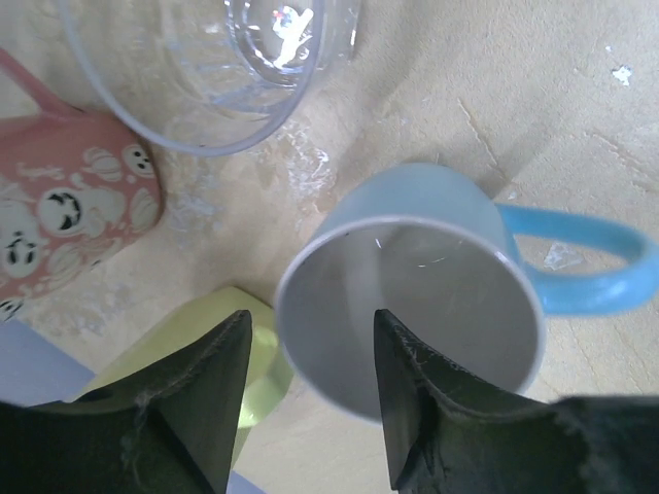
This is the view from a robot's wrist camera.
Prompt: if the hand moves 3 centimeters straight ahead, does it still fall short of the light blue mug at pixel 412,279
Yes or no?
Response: Yes.

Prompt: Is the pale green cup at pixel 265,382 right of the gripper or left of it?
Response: Left.

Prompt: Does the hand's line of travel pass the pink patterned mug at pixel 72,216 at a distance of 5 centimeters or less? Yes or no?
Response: No.

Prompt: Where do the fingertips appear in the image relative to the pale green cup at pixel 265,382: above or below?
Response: Above.

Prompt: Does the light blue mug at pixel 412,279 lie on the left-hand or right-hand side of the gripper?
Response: Right.

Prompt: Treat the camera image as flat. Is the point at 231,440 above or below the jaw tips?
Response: Below.

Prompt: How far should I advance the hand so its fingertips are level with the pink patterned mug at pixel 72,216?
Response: 5.6 centimeters.

